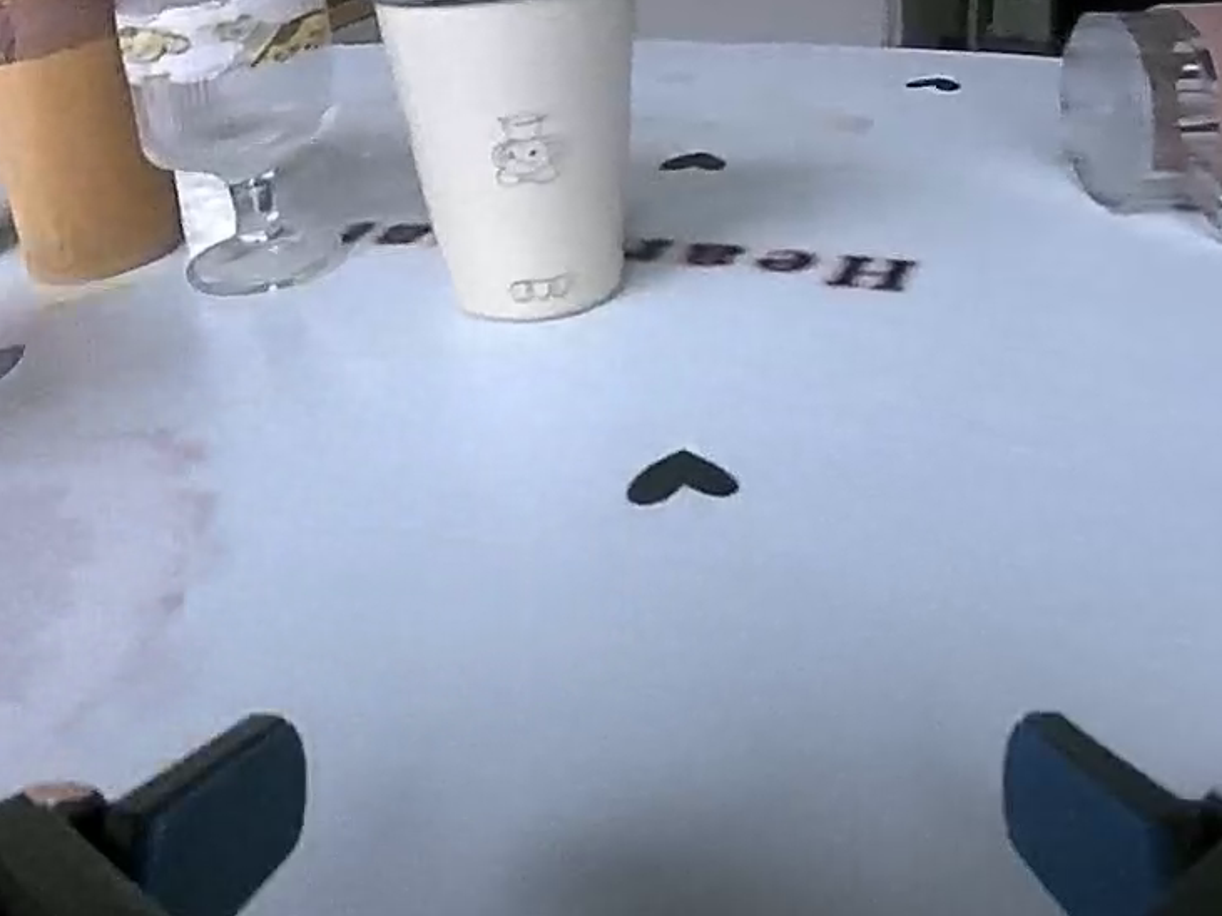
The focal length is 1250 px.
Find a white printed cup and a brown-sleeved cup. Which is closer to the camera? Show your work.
White printed cup: at (504, 49), depth ≈ 31.8 cm
Brown-sleeved cup: at (86, 199), depth ≈ 41.7 cm
Comparison: 31.8 < 41.7
Answer: white printed cup
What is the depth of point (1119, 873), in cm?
10.2
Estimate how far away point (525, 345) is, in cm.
35.3
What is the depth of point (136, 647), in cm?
23.6
